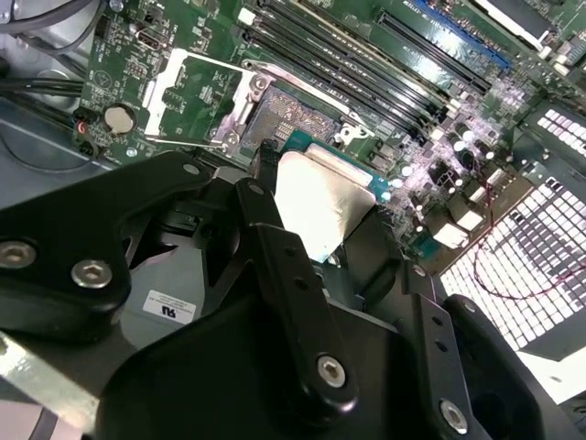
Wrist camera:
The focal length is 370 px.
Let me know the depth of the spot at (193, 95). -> 0.255 m
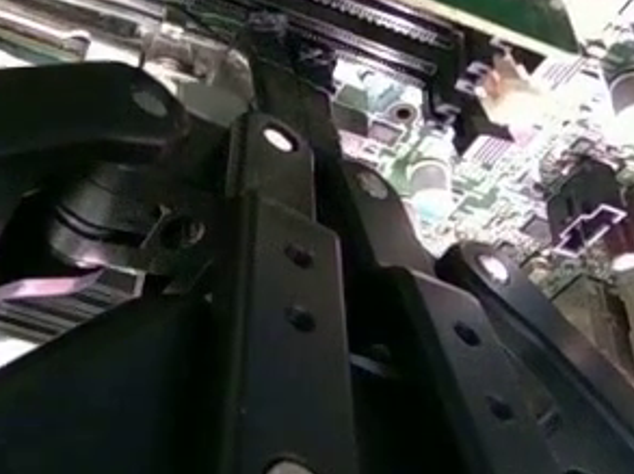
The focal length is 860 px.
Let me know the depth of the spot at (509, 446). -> 0.082 m
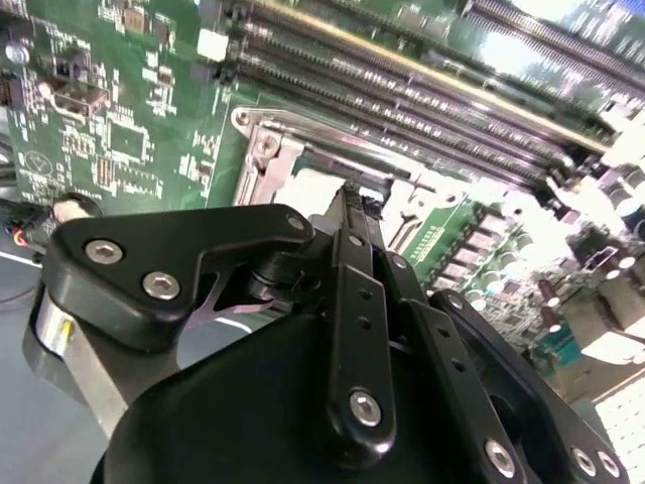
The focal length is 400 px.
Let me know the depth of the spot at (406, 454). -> 0.066 m
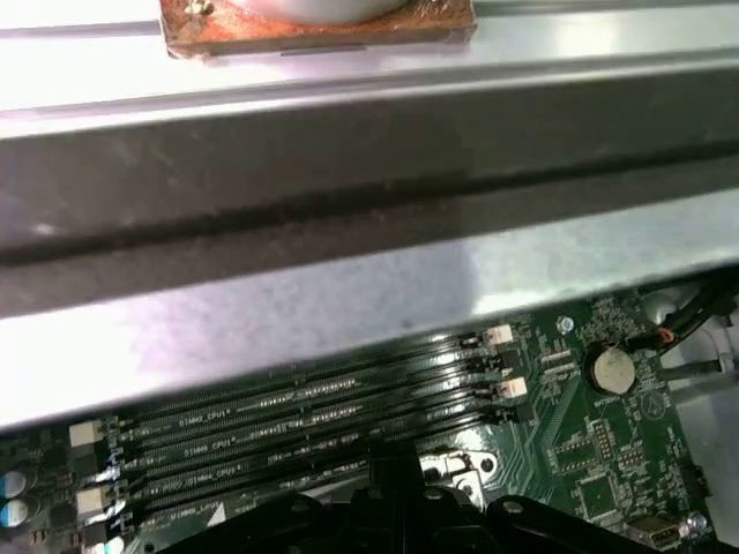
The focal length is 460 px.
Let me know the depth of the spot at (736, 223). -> 0.041 m
